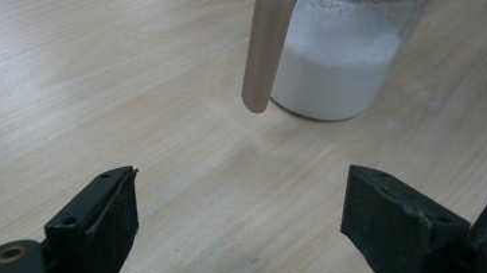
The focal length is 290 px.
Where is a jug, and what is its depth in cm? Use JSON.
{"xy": [334, 57], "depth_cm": 15.4}
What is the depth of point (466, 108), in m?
0.200
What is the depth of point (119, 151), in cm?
17.2
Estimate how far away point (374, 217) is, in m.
0.080
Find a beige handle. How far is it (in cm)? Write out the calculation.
Pixel: (268, 34)
Edges: (249, 49), (279, 57)
Apparent size = √((279 - 249)² + (57 - 49)²) = 31 px
Real size ≈ 1.5 cm
Depth = focal length × real size / apparent size = 290 × 1.5 / 31 = 14.0 cm
